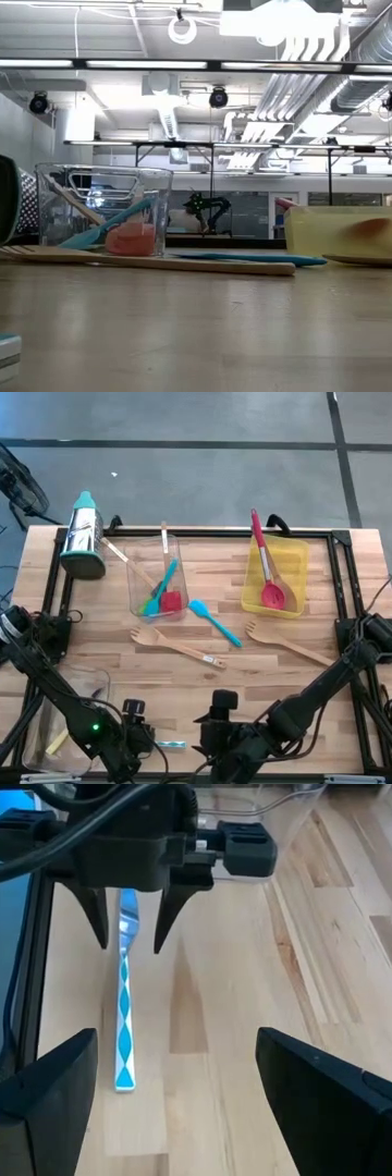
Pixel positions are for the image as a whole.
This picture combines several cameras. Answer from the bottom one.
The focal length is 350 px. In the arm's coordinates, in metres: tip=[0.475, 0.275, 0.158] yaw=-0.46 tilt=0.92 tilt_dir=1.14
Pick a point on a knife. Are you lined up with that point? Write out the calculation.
Knife: at (123, 1026)
Going straight down, the gripper lands at: (172, 1128)
Gap right in the image ≈ -0.036 m
Gap up in the image ≈ 0.073 m
Image right, in the arm's axes = (cos(yaw), sin(yaw)) = (cos(-0.46), sin(-0.46)) = (0.896, -0.444)
Image up, in the arm's axes = (-sin(yaw), cos(yaw)) = (0.444, 0.896)
Move = gap right × image right + gap up × image up = -0.036 × (0.896, -0.444) + 0.073 × (0.444, 0.896) = (0.000, 0.081) m
Goal = tip + move = (0.475, 0.275) + (0.000, 0.081) = (0.475, 0.356) m
Distance to move = √(0.000² + 0.081²) = 0.081 m
Lined up (within 0.02 m)? 0.081 ≥ 0.02, so no
